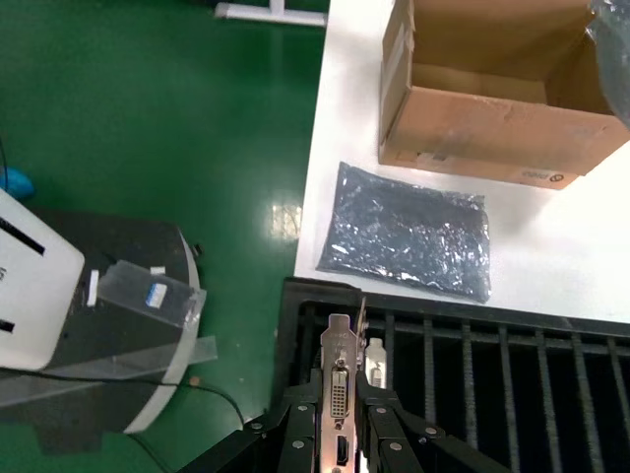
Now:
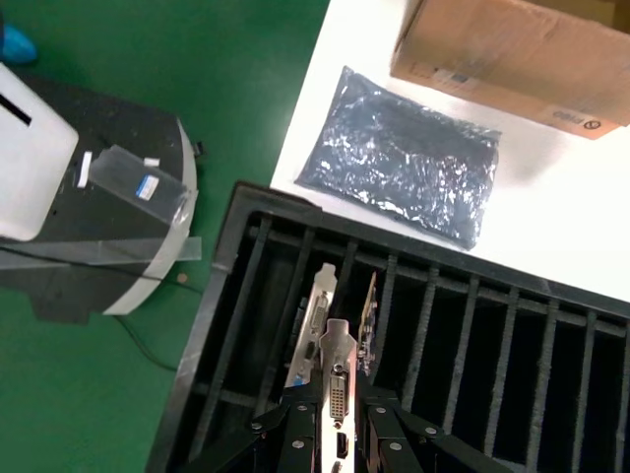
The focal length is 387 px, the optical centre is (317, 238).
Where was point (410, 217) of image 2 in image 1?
[427, 282]
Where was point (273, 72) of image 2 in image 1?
[255, 170]
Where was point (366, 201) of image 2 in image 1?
[384, 275]
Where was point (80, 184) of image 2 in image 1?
[89, 303]
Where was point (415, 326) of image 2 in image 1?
[462, 382]
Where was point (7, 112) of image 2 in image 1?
[23, 246]
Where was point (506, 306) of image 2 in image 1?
[536, 348]
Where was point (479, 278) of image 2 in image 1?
[507, 326]
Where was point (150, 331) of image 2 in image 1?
[167, 445]
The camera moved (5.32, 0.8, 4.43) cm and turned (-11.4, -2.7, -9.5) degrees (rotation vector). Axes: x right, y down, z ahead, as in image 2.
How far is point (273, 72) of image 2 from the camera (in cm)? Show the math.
Match in image 1: (255, 170)
Lens distortion: small
Corrected for the turn = (255, 170) rotated by (11.4, 2.7, 9.5) degrees = (290, 79)
Parallax in x = 290 − 273 = 17 px
Pixels from centre = 290 − 317 = -27 px
Depth = (focal length × move right − pixels from centre × move ahead) ÷ parallax = (387 × 5.32 − (-27) × 4.43) ÷ 17 = (2058.84 − (-119.61)) ÷ 17 = 2178.45 ÷ 17 = 128.1 cm
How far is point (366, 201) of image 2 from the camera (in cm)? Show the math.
Match in image 1: (384, 275)
Lens distortion: small
Corrected for the turn = (384, 275) rotated by (11.4, 2.7, 9.5) degrees = (402, 210)
Parallax in x = 402 − 366 = 36 px
Pixels from centre = 402 − 317 = 85 px
Depth = (focal length × move right − pixels from centre × move ahead) ÷ parallax = (387 × 5.32 − 85 × 4.43) ÷ 36 = (2058.84 − 376.55) ÷ 36 = 1682.29 ÷ 36 = 46.7 cm
